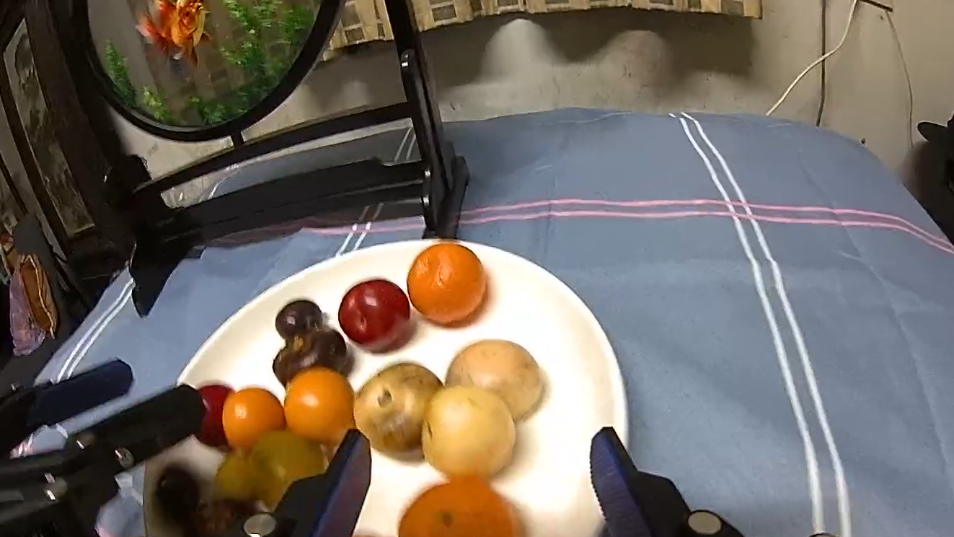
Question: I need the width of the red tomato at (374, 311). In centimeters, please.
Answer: 4.1

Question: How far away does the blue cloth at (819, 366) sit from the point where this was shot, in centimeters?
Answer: 17.8

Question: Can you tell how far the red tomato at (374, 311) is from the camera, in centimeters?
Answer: 23.5

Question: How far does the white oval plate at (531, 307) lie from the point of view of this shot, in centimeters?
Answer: 23.5

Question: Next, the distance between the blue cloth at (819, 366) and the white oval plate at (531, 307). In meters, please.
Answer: 0.160

